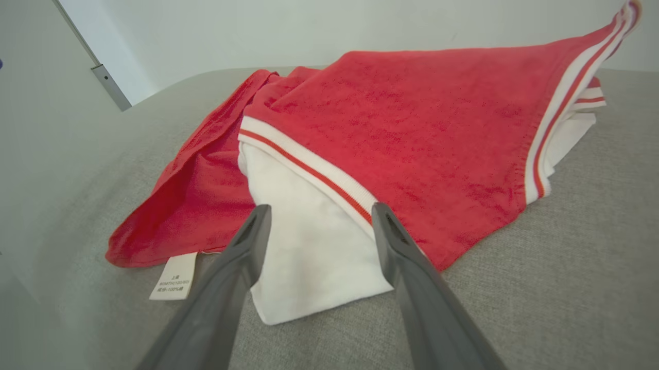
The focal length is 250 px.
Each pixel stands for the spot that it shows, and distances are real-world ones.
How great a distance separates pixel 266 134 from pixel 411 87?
0.332 ft

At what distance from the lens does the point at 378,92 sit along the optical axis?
0.170 meters

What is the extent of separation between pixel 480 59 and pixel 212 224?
0.712 ft

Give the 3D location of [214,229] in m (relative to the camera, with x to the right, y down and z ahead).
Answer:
(-0.083, 0.034, 0.185)

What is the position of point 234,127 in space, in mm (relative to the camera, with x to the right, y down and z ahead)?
(-88, -52, 238)

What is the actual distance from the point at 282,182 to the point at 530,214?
0.152m

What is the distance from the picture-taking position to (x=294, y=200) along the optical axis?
0.510 ft

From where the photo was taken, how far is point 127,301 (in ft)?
0.539

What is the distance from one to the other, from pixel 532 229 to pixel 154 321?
0.759 feet

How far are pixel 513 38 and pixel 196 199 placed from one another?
0.542 meters

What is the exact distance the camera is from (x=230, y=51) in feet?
2.426

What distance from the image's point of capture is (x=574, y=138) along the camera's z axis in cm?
18.5

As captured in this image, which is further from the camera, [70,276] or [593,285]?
[70,276]

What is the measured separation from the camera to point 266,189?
0.160m

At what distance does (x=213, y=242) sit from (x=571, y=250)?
21.5 centimetres

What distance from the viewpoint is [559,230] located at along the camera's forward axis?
0.139 m

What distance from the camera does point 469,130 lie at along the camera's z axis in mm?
161

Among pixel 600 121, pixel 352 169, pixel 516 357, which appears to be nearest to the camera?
pixel 516 357

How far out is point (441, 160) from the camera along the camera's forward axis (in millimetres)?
160

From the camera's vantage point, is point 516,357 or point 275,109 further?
point 275,109

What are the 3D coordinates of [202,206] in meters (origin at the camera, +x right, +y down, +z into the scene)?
(-0.101, 0.019, 0.203)

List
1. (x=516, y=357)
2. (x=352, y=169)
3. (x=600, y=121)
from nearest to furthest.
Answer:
(x=516, y=357) < (x=352, y=169) < (x=600, y=121)

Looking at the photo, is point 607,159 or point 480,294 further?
point 607,159
